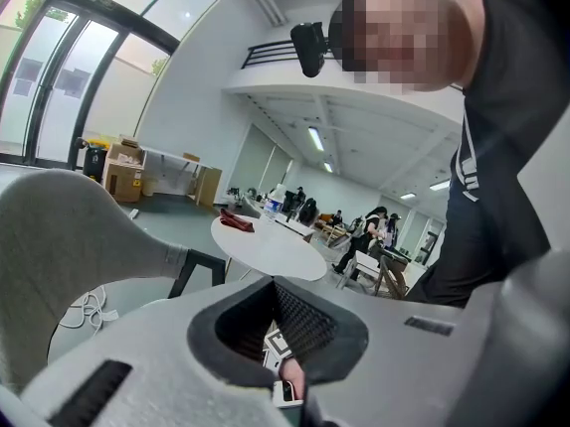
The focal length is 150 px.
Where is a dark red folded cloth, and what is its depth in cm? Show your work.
Pixel: (235, 221)
Edge pixels: (219, 214), (254, 231)
Apparent span = sqrt((254 - 219)**2 + (231 - 214)**2) = 39 px
Actual span ~ 15.4 cm
Distance from the camera = focal length * actual span / apparent span = 150 * 15.4 / 39 = 59.2 cm
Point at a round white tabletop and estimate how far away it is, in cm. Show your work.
Pixel: (272, 244)
Edge pixels: (214, 220), (324, 275)
Apparent span = sqrt((324 - 214)**2 + (275 - 220)**2) = 123 px
Actual span ~ 44.4 cm
Distance from the camera = focal length * actual span / apparent span = 150 * 44.4 / 123 = 54.1 cm
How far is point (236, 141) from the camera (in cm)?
352.7
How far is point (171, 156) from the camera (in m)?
1.923
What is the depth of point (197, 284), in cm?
93.7
